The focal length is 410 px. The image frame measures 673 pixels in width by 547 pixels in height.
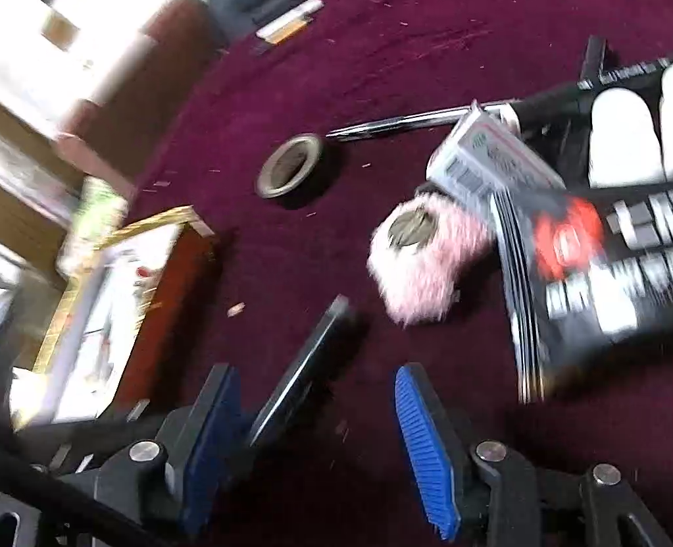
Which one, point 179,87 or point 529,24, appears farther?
point 179,87

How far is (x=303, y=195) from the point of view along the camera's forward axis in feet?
0.90

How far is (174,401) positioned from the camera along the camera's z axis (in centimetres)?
24.6

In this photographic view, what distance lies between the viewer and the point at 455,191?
0.15 metres

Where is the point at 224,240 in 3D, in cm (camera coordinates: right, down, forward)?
(-9.0, -2.7, 31.7)

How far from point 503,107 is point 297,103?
25.3 centimetres

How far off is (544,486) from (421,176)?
0.18m

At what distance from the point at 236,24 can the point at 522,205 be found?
5.506 feet

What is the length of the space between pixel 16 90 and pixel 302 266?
3.32 meters

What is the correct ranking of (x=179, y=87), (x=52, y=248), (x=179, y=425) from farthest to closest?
1. (x=52, y=248)
2. (x=179, y=87)
3. (x=179, y=425)

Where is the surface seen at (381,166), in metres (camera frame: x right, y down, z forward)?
(0.029, -0.068, 0.250)

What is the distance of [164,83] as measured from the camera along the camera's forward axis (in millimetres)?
1347

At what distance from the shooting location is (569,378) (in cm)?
11.1

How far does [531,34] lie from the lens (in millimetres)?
226

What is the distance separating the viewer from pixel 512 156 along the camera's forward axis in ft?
0.44

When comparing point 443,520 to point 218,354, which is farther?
point 218,354

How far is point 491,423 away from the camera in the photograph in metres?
0.14

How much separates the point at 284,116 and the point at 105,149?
3.556ft

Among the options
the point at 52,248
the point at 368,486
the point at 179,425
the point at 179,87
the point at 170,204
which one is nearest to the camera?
the point at 179,425

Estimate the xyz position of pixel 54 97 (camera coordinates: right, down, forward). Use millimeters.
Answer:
(-2003, -1270, 2175)

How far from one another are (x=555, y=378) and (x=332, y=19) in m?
0.51

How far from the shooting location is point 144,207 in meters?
0.48
